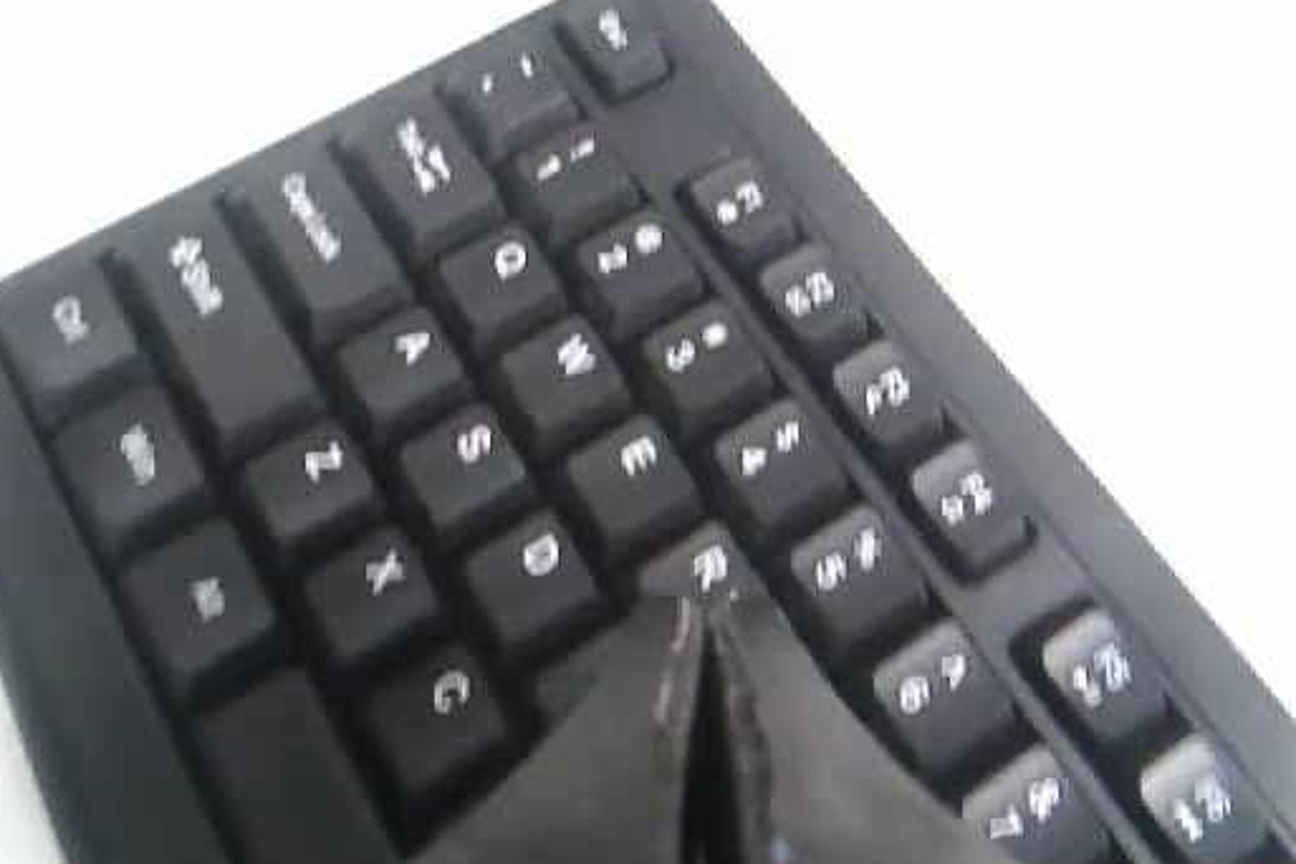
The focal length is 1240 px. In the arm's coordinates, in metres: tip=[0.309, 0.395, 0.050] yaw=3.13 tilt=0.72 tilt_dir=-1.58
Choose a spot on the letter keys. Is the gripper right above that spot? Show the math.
Letter keys: pixel (468, 453)
Where the gripper would land: (686, 798)
Offset right in the picture ≈ -0.032 m
Offset up in the picture ≈ 0.045 m
Picture right, in the arm's axes = (cos(yaw), sin(yaw)) = (cos(3.13), sin(3.13)) = (-1.000, 0.012)
Picture up, in the arm's axes = (-sin(yaw), cos(yaw)) = (-0.012, -1.000)
Move = offset right × picture right + offset up × picture up = -0.032 × (-1.000, 0.012) + 0.045 × (-0.012, -1.000) = (0.031, -0.045) m
New position = tip + move = (0.309, 0.395) + (0.031, -0.045) = (0.340, 0.350) m
Distance to move = √(0.031² + (-0.045)²) = 0.055 m
Lined up (within 0.02 m)? 0.055 ≥ 0.02, so no
